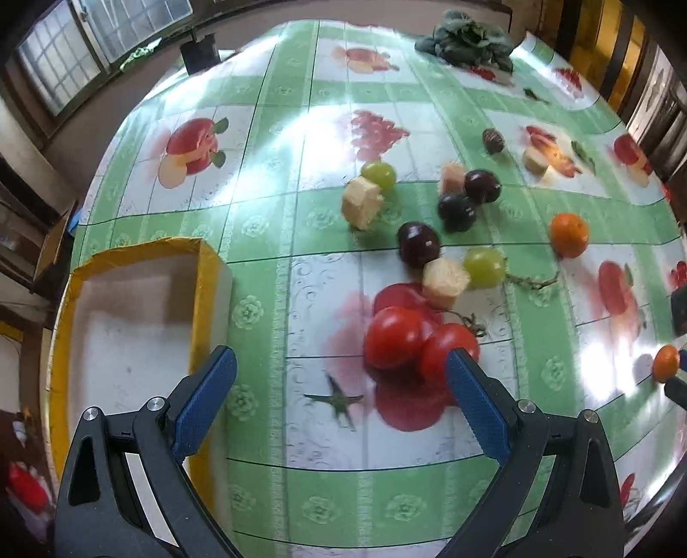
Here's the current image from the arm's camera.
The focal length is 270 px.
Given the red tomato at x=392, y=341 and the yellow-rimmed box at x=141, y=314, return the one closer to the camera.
the red tomato

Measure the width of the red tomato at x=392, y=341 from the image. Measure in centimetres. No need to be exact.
about 3 centimetres

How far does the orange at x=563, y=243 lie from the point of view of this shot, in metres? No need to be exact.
about 0.14 metres

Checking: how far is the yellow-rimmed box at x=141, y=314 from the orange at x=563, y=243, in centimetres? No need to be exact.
about 33 centimetres

